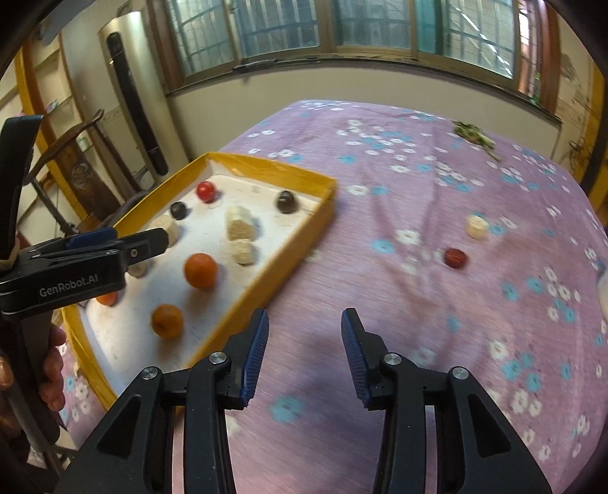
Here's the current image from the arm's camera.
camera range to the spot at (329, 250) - 23 centimetres
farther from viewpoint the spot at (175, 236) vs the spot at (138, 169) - the spot at (138, 169)
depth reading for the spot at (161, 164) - 150 centimetres
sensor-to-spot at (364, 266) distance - 21 centimetres
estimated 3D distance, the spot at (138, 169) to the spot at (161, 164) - 26 centimetres
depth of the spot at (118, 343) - 18 centimetres
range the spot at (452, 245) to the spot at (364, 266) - 10 centimetres
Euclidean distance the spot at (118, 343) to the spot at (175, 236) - 15 centimetres
